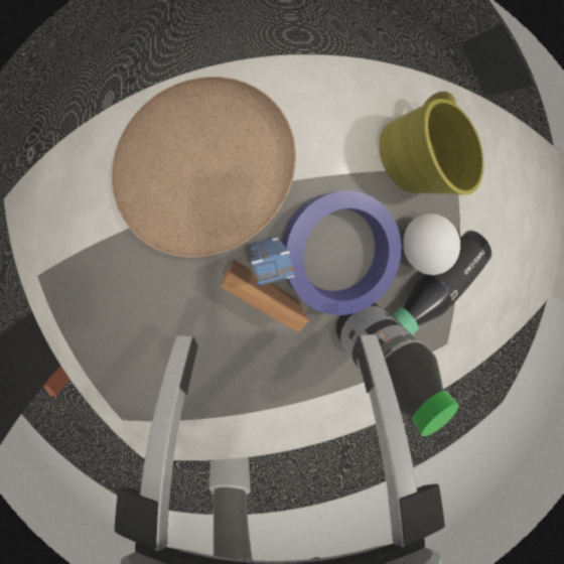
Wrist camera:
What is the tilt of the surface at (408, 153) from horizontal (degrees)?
Approximately 90 degrees

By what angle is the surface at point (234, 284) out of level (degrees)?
Approximately 1 degree

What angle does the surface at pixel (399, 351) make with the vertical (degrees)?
Approximately 0 degrees

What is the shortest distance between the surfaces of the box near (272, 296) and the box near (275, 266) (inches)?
Approximately 0.4 in

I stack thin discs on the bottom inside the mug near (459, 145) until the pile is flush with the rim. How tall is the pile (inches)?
Approximately 2.4 in

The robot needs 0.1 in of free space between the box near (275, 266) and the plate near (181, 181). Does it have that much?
Yes

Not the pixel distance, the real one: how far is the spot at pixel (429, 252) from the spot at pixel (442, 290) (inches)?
Approximately 2.1 in

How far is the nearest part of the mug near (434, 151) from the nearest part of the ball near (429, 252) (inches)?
Approximately 0.7 in

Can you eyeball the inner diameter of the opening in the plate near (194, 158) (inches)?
Approximately 5.8 in

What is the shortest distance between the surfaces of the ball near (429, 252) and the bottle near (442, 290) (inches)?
Approximately 0.2 in

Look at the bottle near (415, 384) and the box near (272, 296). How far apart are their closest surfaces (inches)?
Approximately 1.8 in

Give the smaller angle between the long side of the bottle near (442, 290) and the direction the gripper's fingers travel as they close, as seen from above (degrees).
Approximately 39 degrees

